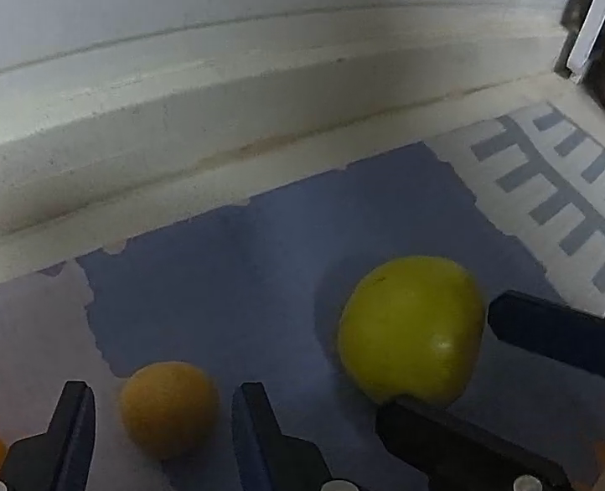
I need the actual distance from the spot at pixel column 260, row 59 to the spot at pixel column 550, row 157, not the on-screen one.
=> Approximately 20.9 centimeters.
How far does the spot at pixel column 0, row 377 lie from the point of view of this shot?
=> Approximately 13.3 centimeters.
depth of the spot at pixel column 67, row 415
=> Approximately 9.1 centimeters.
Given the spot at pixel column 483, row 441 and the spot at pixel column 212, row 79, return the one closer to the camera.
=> The spot at pixel column 483, row 441.
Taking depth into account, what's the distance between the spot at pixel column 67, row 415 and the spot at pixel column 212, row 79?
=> Approximately 14.6 centimeters.
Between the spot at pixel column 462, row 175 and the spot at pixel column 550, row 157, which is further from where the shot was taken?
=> The spot at pixel column 550, row 157.
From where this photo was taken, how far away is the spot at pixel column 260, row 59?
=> Approximately 21.0 centimeters.
